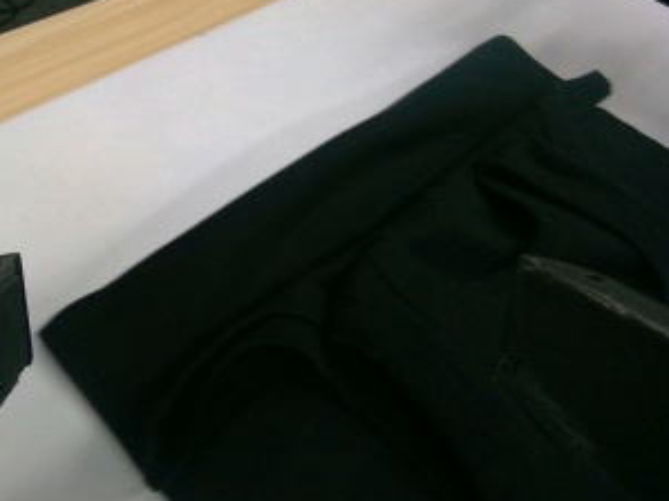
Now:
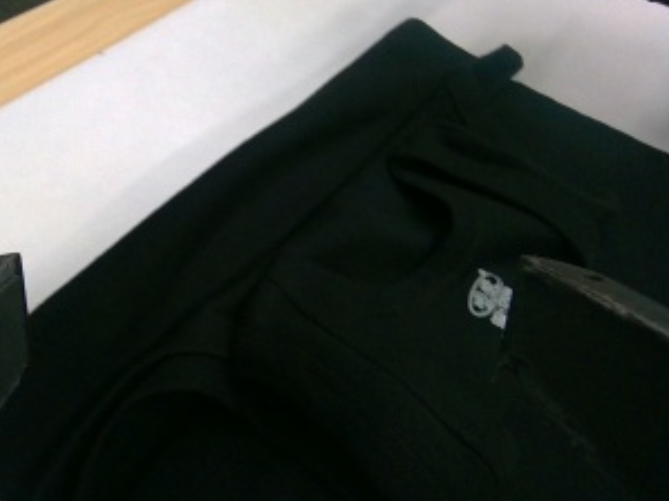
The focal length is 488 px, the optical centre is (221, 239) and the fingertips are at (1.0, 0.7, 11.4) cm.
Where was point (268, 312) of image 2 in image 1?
[364, 287]
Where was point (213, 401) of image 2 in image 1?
[305, 362]
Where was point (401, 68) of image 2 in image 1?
[489, 83]
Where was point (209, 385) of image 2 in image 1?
[306, 346]
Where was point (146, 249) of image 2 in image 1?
[245, 220]
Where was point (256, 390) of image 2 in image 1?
[346, 357]
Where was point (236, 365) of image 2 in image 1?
[329, 332]
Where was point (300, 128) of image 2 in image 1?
[390, 128]
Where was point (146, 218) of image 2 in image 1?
[244, 193]
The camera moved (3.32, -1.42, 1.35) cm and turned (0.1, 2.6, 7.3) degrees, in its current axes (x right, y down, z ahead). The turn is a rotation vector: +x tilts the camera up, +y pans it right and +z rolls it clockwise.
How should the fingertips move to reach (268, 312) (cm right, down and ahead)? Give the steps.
Match in image 1: (364, 287)
Lens distortion: small
Without the rotation = (364, 287) rotated by (-0.1, -2.6, -7.3) degrees = (345, 270)
Disparity in x = 345 - 268 = 77 px
Pixels from centre = 345 - 221 = 124 px
Depth = (focal length × move right - pixels from centre × move ahead) / disparity = (488 × 3.32 - 124 × 1.35) / 77 = (1620.16 - 167.4) / 77 = 1452.76 / 77 = 18.9 cm
Right of the camera = (x - centre x) × depth / focal length = (268 - 221) × 18.9 / 488 = 1.8 cm
Down from the camera = (y - centre y) × depth / focal length = (312 - 239) × 18.9 / 488 = 2.8 cm
From the fingertips = (right, down, depth) - fingertips = (1.8, 2.8, 18.9) - (1.0, 0.7, 11.4) = (0.8, 2.1, 7.5) cm
Would the fingertips close on that exact spot? no
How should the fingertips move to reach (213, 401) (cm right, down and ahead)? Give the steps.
Match in image 1: (305, 362)
Lens distortion: small
Without the rotation = (305, 362) rotated by (-0.1, -2.6, -7.3) degrees = (297, 352)
Disparity in x = 297 - 213 = 84 px
Pixels from centre = 297 - 221 = 76 px
Depth = (focal length × move right - pixels from centre × move ahead) / disparity = (488 × 3.32 - 76 × 1.35) / 84 = (1620.16 - 102.6) / 84 = 1517.56 / 84 = 18.1 cm
Right of the camera = (x - centre x) × depth / focal length = (213 - 221) × 18.1 / 488 = -0.3 cm
Down from the camera = (y - centre y) × depth / focal length = (401 - 239) × 18.1 / 488 = 6.0 cm
From the fingertips = (right, down, depth) - fingertips = (-0.3, 6.0, 18.1) - (1.0, 0.7, 11.4) = (-1.3, 5.3, 6.7) cm
Would the fingertips close on that exact spot? no
